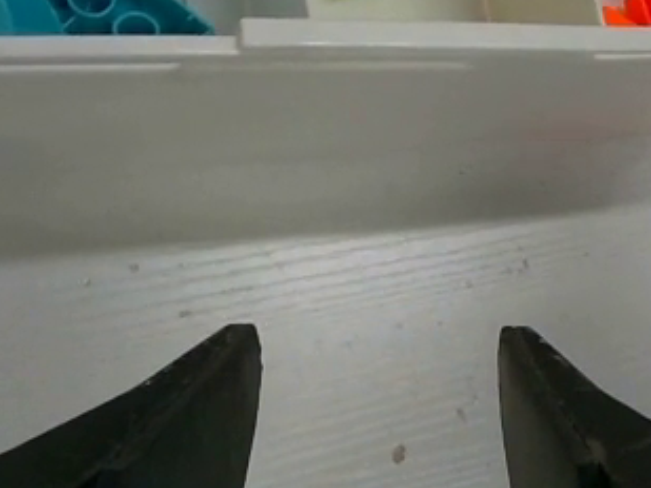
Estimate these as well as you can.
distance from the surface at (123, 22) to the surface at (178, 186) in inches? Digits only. 2.0
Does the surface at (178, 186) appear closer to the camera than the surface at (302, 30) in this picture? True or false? false
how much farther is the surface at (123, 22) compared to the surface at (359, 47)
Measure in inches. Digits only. 2.5
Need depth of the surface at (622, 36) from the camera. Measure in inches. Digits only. 7.8
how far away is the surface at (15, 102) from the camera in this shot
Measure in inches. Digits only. 7.5
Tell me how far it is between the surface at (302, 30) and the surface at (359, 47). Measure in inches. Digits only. 0.5
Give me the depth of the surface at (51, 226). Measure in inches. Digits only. 9.8
